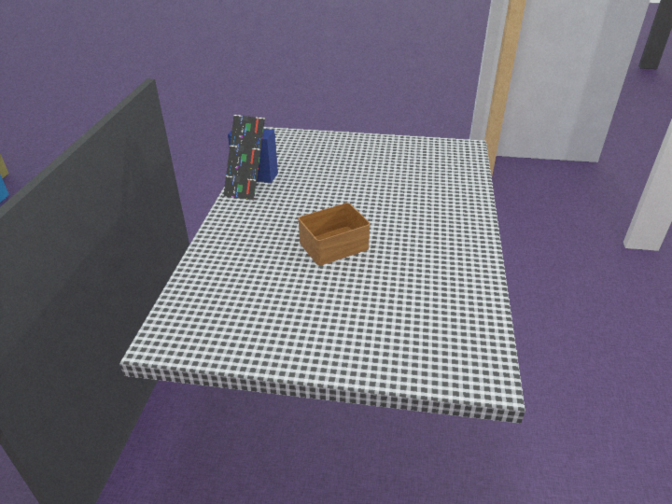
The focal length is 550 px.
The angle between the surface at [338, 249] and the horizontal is 90°.
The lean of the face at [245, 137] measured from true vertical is 35°.
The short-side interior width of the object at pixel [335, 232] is 7.6 centimeters.
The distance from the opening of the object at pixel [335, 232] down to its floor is 5.1 centimeters.
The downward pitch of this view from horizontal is 38°.
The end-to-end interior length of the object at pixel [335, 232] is 9.9 centimeters.
